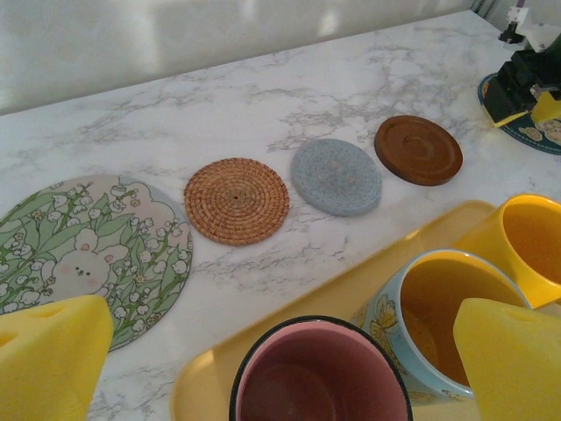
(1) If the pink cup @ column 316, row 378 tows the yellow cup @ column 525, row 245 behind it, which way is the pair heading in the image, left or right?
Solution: Left
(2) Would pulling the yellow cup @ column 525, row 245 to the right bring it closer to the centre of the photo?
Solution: No
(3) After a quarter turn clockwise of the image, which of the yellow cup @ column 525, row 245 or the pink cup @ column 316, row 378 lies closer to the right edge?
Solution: The yellow cup
